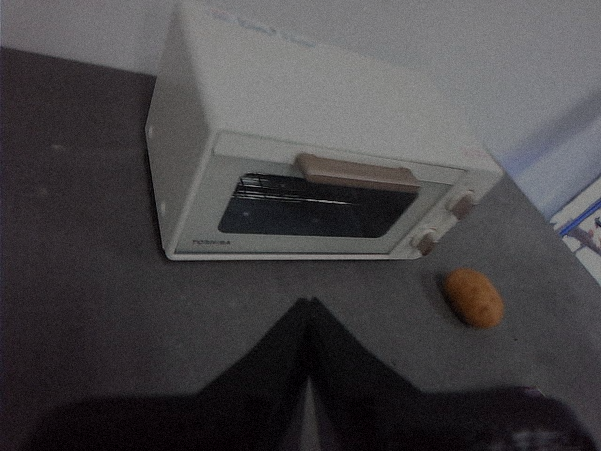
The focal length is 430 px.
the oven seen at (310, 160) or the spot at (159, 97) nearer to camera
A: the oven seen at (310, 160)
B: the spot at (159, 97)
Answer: A
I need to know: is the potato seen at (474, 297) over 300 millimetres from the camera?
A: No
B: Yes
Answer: B
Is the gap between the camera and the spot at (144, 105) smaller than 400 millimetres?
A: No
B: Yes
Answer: A
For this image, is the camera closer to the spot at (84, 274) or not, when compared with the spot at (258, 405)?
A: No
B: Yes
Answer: A
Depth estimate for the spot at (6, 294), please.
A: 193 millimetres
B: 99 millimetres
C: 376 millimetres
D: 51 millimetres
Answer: C
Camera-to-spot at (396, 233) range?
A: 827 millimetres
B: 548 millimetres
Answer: B
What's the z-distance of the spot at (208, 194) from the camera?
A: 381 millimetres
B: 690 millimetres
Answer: A
